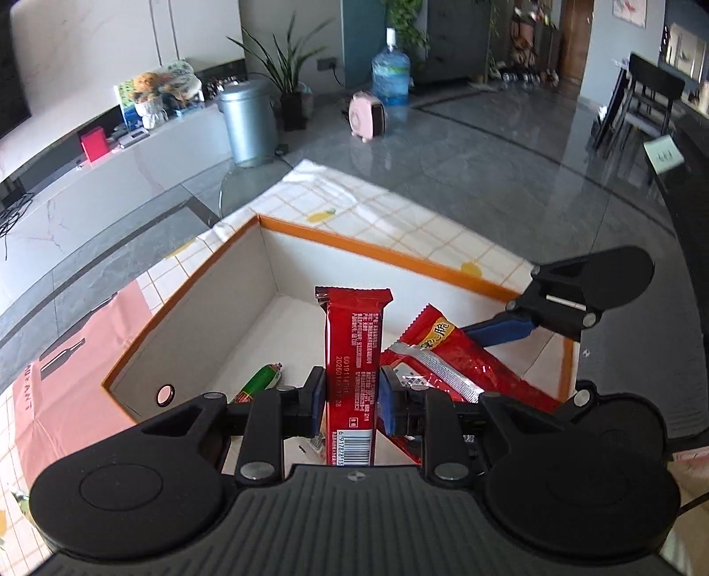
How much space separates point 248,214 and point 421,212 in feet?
0.87

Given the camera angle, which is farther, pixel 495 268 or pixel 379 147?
pixel 379 147

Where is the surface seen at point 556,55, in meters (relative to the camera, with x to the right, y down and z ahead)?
(3.075, -3.720, 3.360)

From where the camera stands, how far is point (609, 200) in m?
1.31

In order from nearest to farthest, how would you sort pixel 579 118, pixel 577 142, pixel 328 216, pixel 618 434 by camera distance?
pixel 618 434, pixel 328 216, pixel 577 142, pixel 579 118

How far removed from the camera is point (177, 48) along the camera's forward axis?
113.6 cm

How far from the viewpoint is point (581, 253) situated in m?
1.04

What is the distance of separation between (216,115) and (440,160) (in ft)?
3.71

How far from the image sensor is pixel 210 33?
3.952 feet

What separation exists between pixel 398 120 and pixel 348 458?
6.856ft

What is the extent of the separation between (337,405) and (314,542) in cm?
9.5

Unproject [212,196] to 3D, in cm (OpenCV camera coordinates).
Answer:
(-63.5, -44.5, 131.5)

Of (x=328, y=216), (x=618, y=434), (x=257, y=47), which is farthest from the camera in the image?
(x=257, y=47)

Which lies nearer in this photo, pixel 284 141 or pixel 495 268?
pixel 495 268

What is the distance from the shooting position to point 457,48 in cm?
217.0

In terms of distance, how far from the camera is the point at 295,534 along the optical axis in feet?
0.14

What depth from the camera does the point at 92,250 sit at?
112.9cm

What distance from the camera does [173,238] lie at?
113.7 cm

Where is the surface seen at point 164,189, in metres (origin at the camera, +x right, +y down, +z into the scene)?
(-0.945, -0.527, 1.364)

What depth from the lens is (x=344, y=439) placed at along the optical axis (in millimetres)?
137

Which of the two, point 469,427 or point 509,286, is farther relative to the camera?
point 509,286

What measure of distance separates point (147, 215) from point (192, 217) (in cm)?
28.3

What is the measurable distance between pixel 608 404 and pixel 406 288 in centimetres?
20.4
